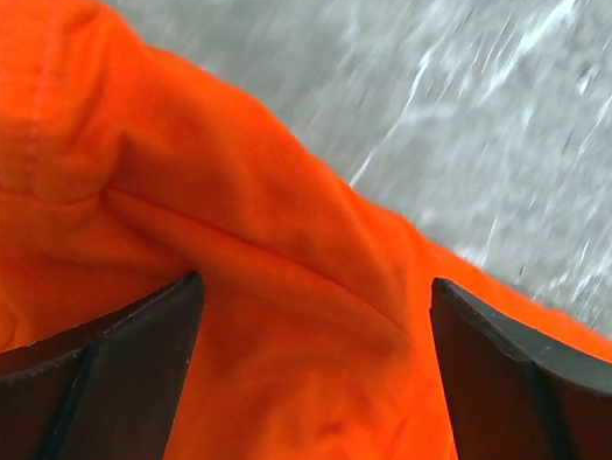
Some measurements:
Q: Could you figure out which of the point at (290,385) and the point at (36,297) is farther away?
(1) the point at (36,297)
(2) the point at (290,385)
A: (2)
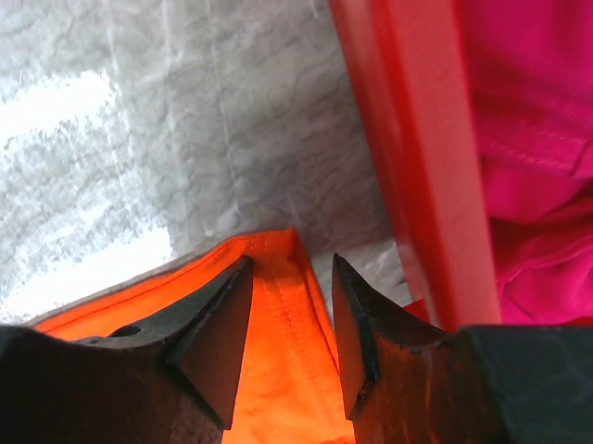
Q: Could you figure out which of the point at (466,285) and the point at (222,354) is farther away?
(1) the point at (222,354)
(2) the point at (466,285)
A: (1)
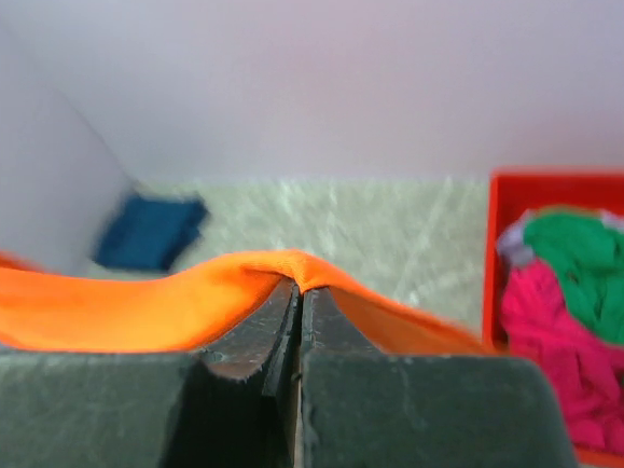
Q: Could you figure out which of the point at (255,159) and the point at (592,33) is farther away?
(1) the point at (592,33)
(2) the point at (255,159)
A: (2)
